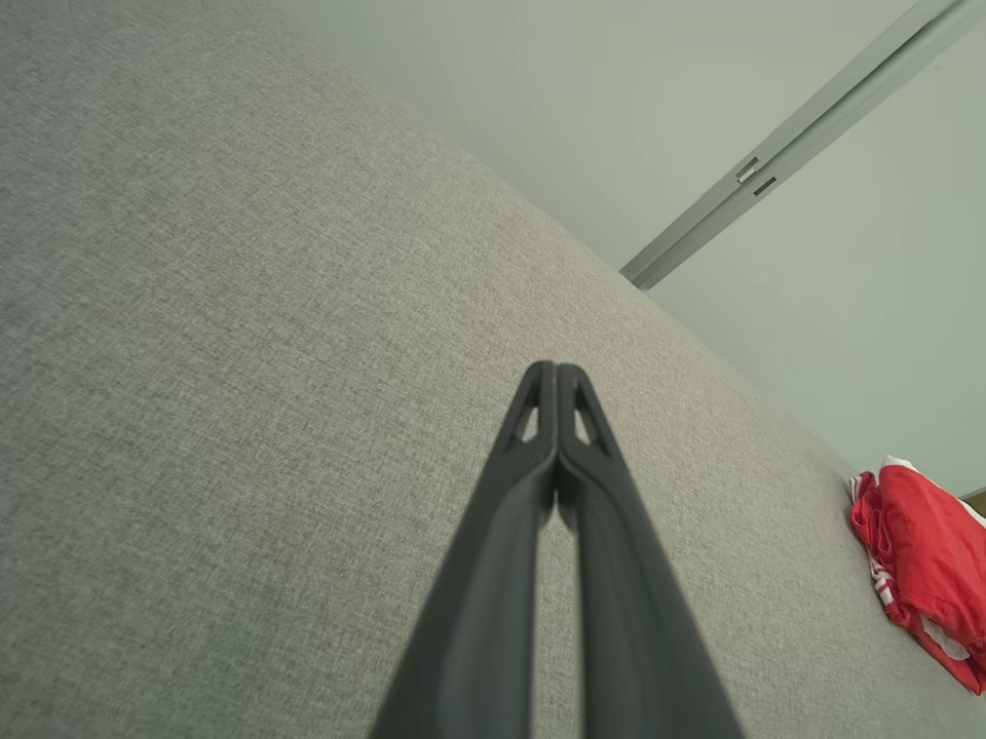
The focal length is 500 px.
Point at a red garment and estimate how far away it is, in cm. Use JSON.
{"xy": [921, 532], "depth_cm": 41.0}
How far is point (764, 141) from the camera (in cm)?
63.1
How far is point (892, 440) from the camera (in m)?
0.913
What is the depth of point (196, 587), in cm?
13.5
